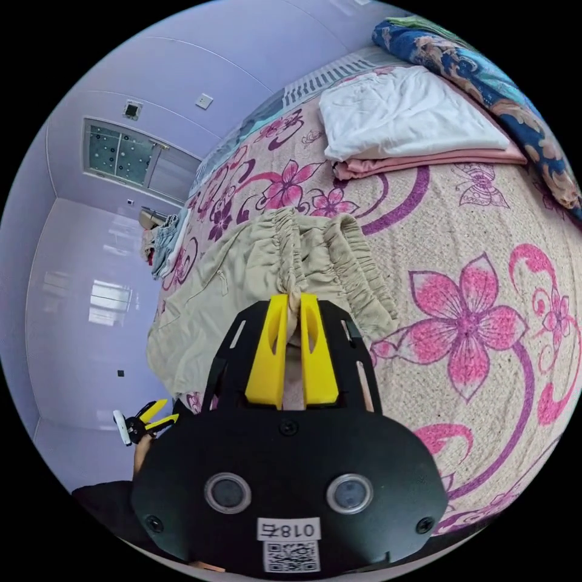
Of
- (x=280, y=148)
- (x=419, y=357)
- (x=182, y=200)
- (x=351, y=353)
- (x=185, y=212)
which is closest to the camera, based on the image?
(x=351, y=353)

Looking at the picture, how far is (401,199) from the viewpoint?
0.501 ft

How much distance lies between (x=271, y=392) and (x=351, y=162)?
244 mm

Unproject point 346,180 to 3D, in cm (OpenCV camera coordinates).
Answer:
(7.3, -15.9, 19.7)

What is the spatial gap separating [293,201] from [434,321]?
25.2 centimetres

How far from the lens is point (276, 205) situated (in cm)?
28.1

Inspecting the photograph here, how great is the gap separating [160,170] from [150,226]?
96.7 centimetres

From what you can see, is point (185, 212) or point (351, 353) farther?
point (185, 212)

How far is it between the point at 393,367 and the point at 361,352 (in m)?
0.089

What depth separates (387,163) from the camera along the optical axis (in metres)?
0.150

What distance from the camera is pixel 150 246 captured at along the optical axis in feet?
5.447

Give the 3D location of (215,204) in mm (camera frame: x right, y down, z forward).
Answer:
(-262, -314, 497)

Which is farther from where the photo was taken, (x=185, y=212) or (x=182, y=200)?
(x=182, y=200)

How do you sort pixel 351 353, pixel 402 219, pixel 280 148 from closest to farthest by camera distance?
pixel 351 353 < pixel 402 219 < pixel 280 148

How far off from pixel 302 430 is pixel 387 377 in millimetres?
127

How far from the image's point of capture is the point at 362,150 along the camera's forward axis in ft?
0.488

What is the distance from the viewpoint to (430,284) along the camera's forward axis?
0.126 metres

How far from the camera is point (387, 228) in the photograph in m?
0.161

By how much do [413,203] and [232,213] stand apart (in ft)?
1.293

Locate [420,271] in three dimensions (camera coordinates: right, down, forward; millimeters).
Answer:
(119, -23, 133)

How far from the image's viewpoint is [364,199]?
7.13 inches

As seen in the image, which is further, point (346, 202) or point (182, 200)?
point (182, 200)

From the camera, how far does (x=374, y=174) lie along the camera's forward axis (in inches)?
6.83
